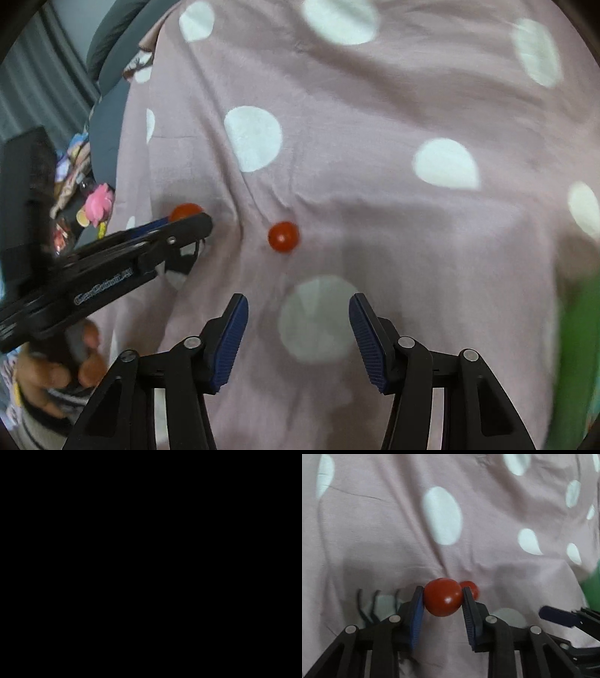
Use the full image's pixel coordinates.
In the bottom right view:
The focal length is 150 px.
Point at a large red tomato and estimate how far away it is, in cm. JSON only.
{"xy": [443, 596], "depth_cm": 10.3}
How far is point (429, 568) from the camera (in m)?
0.168
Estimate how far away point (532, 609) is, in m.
0.198
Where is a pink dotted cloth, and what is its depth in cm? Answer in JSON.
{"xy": [396, 516], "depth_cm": 15.8}
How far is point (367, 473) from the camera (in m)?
0.139
